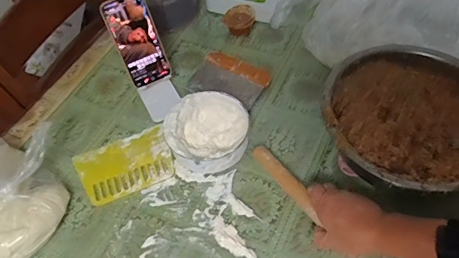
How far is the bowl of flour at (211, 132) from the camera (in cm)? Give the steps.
Edge pixels: (162, 128), (249, 128)
Actual span across the view ≈ 14.9 cm
Span in the image = 249 - 162 = 87 px
Focal length ≈ 400 px
Depth = focal length * actual span / span in the image = 400 * 14.9 / 87 = 68.5 cm
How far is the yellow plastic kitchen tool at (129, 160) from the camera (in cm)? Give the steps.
Edge pixels: (81, 183), (170, 148)
Actual span across the view ≈ 16.4 cm
Span in the image = sqrt((170 - 81)^2 + (183 - 148)^2) = 96 px
Depth = focal length * actual span / span in the image = 400 * 16.4 / 96 = 68.3 cm
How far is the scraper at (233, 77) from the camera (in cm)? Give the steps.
Edge pixels: (199, 69), (262, 91)
Actual span across the view ≈ 13.3 cm
Span in the image = sqrt((262 - 199)^2 + (91 - 69)^2) = 67 px
Depth = focal length * actual span / span in the image = 400 * 13.3 / 67 = 79.4 cm
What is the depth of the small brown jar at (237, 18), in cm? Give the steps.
Edge pixels: (222, 20), (255, 20)
Actual span across the view ≈ 7.2 cm
Span in the image = 255 - 222 = 33 px
Depth = focal length * actual span / span in the image = 400 * 7.2 / 33 = 87.3 cm
